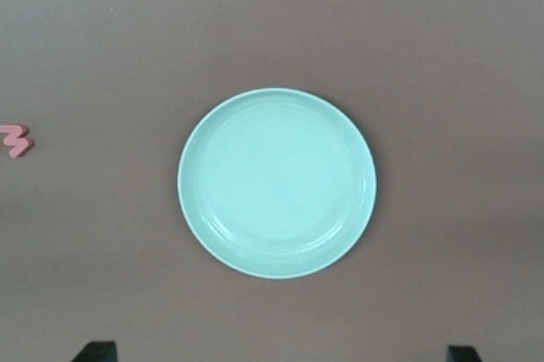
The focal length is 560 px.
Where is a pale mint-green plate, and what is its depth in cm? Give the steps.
Location: (277, 166)
Edges: (178, 183), (375, 183)
Apparent size = 375 - 178 = 197 px
Real size: about 19.9 cm
Depth = focal length * real size / apparent size = 560 * 19.9 / 197 = 56.6 cm
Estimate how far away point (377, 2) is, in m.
0.55
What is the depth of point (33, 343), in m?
0.63
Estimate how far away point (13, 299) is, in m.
0.61
